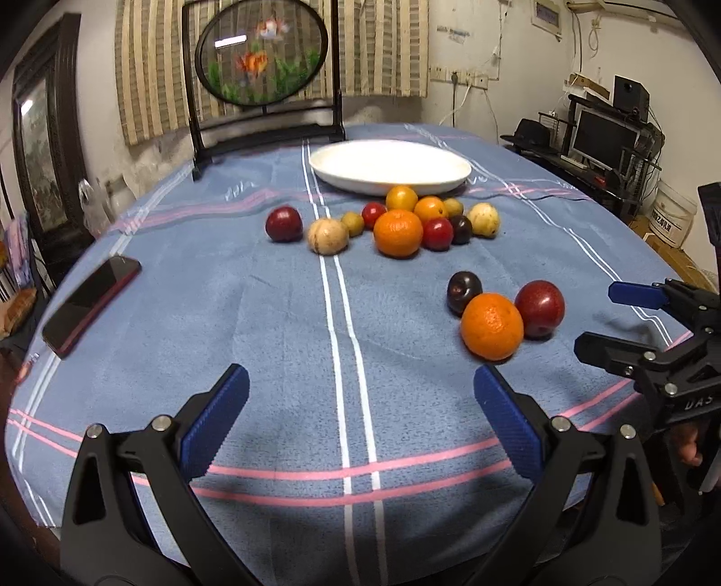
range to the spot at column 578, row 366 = 14.4 cm
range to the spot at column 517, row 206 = 34.0 cm
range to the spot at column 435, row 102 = 112.2 cm
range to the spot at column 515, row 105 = 114.2 cm
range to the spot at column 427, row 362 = 16.5 cm
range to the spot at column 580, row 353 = 11.6 cm
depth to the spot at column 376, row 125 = 73.7 cm
